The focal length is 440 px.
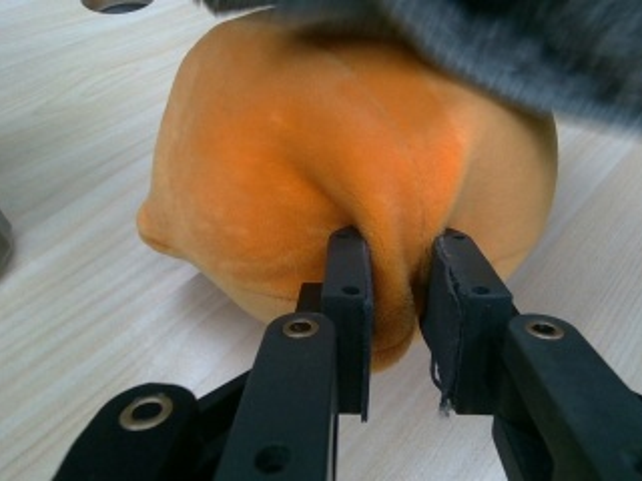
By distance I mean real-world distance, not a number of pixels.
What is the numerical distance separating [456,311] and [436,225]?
0.020 m

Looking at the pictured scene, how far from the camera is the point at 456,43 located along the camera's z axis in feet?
0.323

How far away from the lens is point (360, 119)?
8.4cm

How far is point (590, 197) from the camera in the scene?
22.1 centimetres

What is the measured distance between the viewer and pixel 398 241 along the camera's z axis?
8.7 centimetres

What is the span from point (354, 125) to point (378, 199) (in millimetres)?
15

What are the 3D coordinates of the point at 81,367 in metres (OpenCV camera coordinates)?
(-0.089, 0.047, 0.169)

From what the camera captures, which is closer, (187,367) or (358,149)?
(358,149)

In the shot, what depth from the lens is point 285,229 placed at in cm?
9.8

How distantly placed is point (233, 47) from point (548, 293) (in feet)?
0.544

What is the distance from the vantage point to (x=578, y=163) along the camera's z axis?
0.236 meters

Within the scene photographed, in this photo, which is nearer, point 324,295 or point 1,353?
point 324,295

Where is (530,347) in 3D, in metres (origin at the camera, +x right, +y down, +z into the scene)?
(0.032, 0.016, 0.064)

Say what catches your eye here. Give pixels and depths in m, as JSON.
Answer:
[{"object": "orange cloth", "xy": [336, 171], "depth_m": 0.088}]

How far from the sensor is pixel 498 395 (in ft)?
0.244

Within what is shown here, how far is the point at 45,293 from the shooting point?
0.610 ft

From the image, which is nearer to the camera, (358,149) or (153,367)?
(358,149)
